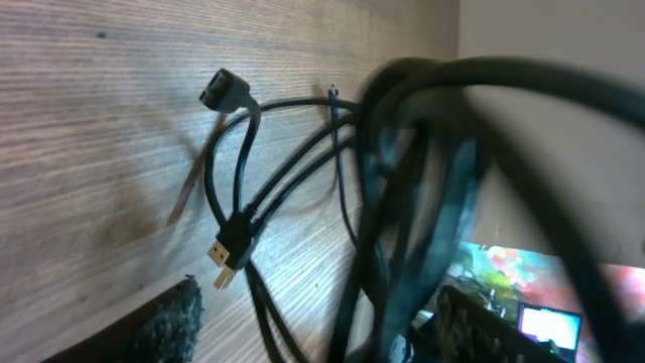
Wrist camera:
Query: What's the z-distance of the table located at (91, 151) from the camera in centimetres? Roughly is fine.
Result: 15 centimetres
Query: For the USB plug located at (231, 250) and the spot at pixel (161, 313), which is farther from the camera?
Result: the USB plug located at (231, 250)
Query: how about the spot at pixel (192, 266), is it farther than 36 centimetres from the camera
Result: no
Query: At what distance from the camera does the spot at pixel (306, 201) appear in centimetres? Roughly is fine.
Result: 31 centimetres
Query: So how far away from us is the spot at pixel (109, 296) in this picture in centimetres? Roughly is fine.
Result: 17 centimetres
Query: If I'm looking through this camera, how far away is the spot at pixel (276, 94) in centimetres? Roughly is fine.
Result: 26 centimetres
